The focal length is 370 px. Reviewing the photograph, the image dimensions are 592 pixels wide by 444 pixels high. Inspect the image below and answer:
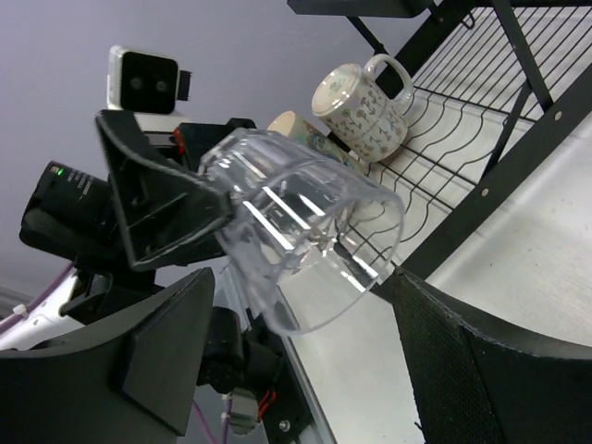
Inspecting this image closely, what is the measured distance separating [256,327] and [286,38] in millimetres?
456

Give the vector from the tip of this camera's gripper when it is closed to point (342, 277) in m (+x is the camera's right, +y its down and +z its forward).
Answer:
(0.021, 0.007, 0.035)

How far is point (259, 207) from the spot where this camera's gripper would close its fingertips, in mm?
32

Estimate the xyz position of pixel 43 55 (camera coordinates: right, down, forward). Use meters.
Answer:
(-0.351, -0.233, 0.486)

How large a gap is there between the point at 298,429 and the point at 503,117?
0.45 meters

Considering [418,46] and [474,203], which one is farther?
[418,46]

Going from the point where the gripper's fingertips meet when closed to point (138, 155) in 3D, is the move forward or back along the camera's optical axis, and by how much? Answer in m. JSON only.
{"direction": "forward", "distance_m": 0.040}

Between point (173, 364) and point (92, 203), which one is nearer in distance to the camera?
point (173, 364)

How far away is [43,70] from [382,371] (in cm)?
58.7

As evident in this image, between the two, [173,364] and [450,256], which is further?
[450,256]

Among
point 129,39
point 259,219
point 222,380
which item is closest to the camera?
point 259,219

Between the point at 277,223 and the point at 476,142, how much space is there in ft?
1.23

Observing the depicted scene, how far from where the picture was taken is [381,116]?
1.575ft

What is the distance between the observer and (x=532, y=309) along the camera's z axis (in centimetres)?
32.1

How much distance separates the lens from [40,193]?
0.839 feet

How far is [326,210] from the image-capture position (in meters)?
0.15

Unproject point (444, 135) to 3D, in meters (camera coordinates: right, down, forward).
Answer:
(0.186, -0.122, 0.477)

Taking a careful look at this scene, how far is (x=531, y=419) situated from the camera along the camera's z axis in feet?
0.20

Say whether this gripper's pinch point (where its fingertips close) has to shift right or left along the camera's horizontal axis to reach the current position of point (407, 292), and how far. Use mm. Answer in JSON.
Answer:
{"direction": "right", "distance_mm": 37}

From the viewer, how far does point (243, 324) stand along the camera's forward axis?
1.988 ft

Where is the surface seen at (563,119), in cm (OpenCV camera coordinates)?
(24.4, -10.1, 33.6)

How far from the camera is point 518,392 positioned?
0.06 meters

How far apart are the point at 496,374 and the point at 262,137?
0.15 metres

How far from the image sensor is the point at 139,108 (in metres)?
0.25

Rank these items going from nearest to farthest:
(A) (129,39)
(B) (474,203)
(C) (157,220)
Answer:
(C) (157,220) < (B) (474,203) < (A) (129,39)

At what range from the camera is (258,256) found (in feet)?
0.52

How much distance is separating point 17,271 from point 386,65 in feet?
2.26
